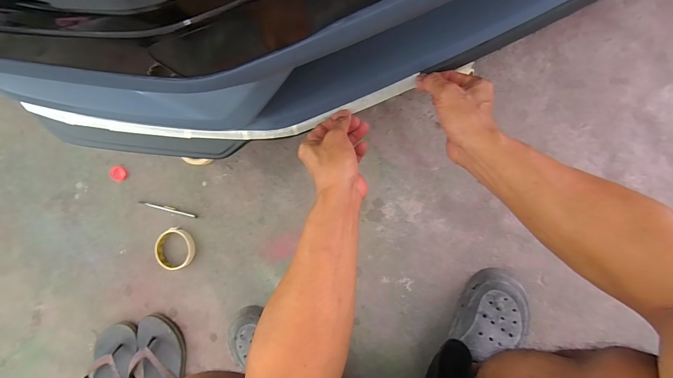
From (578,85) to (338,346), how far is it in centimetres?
61.3

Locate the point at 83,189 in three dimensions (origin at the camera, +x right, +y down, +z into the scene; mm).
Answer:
(-579, 2, 705)

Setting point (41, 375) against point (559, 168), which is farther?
point (41, 375)

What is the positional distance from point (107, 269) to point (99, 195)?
0.553 feet

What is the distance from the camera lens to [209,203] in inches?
26.23

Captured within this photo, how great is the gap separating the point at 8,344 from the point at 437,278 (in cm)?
99.9

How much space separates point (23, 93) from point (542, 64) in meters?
0.850

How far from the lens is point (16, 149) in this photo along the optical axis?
71.6cm

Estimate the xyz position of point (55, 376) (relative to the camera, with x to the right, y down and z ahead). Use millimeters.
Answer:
(-649, 433, 710)

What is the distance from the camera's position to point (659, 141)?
1.767ft

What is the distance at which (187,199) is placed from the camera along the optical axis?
0.672m

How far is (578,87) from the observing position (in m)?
0.560

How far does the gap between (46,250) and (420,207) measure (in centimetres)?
86.5

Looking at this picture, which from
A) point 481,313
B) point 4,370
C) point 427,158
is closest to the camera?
point 481,313

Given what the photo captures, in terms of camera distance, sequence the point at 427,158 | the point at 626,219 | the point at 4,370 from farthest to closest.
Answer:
1. the point at 4,370
2. the point at 427,158
3. the point at 626,219

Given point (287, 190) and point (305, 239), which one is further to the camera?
point (287, 190)

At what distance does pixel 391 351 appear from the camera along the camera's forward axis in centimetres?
60.8

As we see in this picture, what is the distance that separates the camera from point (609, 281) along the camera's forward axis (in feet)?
0.892

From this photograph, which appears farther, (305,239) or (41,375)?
(41,375)

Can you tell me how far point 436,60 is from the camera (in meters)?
0.407

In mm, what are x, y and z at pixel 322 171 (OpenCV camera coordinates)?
(-16, -20, 351)

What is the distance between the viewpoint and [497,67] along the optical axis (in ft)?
1.929

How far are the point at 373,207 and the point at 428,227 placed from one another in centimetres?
11.2
